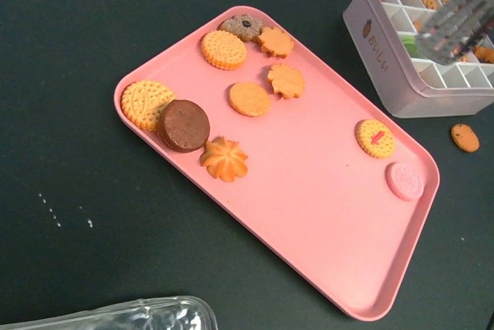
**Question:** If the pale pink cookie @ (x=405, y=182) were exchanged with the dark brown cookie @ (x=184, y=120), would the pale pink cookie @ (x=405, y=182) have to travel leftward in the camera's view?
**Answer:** Yes.

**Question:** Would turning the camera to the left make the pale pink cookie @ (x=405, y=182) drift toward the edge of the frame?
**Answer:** Yes.

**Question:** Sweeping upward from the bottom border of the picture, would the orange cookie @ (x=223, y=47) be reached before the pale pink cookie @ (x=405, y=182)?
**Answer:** No.

